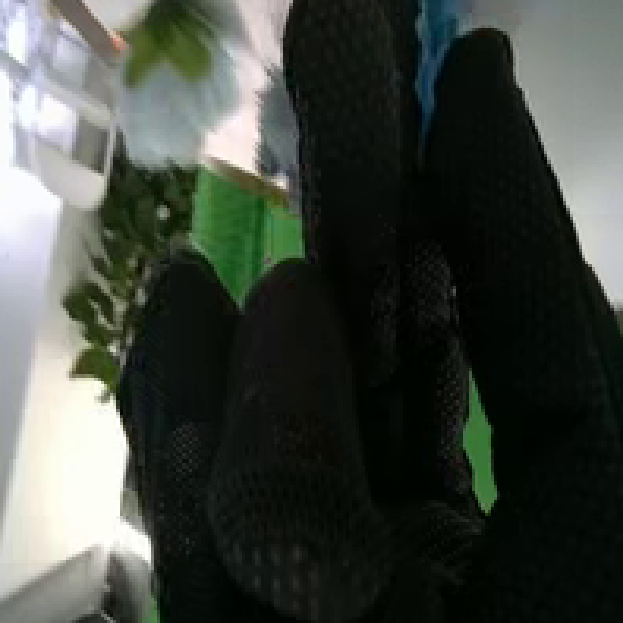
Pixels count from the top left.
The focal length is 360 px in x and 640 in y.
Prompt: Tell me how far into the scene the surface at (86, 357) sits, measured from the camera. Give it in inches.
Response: 98.7 in.

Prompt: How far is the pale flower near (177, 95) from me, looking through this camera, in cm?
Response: 13.1 cm.

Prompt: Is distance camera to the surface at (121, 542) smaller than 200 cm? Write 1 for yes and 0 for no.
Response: 0

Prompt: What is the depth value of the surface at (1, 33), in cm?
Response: 233.6 cm.

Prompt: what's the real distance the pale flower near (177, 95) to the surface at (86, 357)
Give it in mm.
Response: 2823 mm.

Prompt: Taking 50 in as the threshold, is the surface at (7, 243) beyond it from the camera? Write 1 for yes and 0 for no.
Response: 1

